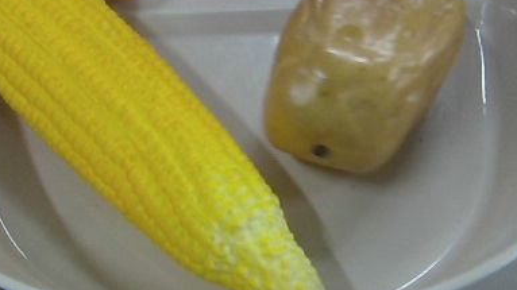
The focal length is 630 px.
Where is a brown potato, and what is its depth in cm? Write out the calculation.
Pixel: (370, 41)
Endpoints: (292, 15), (436, 92)
Apparent size = √((436 - 292)² + (92 - 15)²) = 163 px
True size ≈ 5.0 cm
Depth = focal length × true size / apparent size = 630 × 5.0 / 163 = 19.3 cm
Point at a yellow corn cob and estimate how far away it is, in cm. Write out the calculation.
Pixel: (88, 82)
Endpoints: (73, 165), (170, 68)
Apparent size = √((170 - 73)² + (165 - 68)²) = 137 px
True size ≈ 4.0 cm
Depth = focal length × true size / apparent size = 630 × 4.0 / 137 = 18.4 cm
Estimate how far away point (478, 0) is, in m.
0.219
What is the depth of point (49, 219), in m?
0.202
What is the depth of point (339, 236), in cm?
20.8
